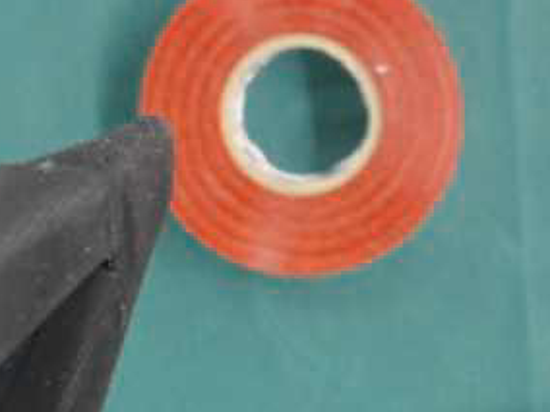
how far away is the spot at (196, 254) from the camera in this shot
Answer: 0.311 m
Let me know the depth of the red tape at (301, 115).
Answer: 0.305 m
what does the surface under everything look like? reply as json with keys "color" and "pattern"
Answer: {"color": "teal green", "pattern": "plain"}
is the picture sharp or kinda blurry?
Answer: blurry and low-res
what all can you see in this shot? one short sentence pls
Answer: there's a roll of red tape on a teal surface and a black gripper finger at the left edge.
